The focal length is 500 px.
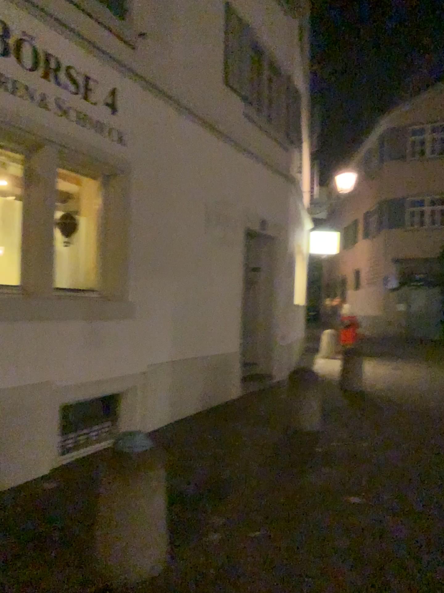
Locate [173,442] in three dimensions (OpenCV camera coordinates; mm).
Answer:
(-464, 1483, 4836)

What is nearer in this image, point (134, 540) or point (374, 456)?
point (134, 540)

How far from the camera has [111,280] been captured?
4738mm

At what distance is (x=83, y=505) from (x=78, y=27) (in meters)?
3.74

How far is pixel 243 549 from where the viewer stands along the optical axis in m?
2.91

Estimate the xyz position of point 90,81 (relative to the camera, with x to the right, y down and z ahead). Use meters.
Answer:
(-1.13, -1.80, 4.29)

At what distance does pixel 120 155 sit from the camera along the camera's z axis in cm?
463

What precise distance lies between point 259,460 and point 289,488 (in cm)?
62

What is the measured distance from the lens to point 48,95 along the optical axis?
390 centimetres

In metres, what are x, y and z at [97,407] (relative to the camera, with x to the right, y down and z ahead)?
(-1.15, 1.09, 4.61)

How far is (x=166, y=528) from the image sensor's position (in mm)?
2869

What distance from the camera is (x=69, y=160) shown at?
4.20 m

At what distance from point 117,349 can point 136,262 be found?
874 millimetres

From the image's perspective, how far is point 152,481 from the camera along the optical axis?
104 inches

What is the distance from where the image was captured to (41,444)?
153 inches

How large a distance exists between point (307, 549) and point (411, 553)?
0.63 metres

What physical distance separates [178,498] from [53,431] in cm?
118

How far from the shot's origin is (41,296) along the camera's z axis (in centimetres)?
405

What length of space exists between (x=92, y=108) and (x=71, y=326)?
1.89 m
